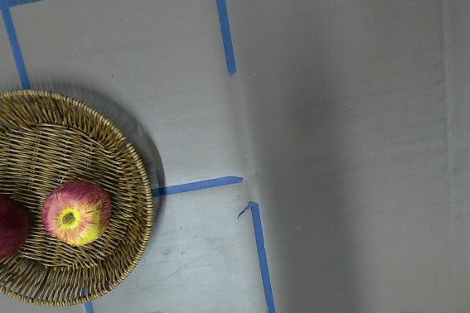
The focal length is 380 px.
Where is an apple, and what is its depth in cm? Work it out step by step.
Position in the image: (77, 210)
Edges: (68, 244), (84, 181)
Apparent span = sqrt((84 - 68)^2 + (244 - 181)^2) = 65 px
Real span ≈ 7.0 cm
Distance from the camera = focal length * real span / apparent span = 380 * 7.0 / 65 = 40.9 cm
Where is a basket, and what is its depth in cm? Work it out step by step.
Position in the image: (41, 140)
Edges: (63, 96), (63, 305)
Apparent span = 305 - 96 = 209 px
Real span ≈ 24.6 cm
Distance from the camera = focal length * real span / apparent span = 380 * 24.6 / 209 = 44.7 cm
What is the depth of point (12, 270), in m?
0.472
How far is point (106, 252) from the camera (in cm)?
47.8
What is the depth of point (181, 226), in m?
0.474
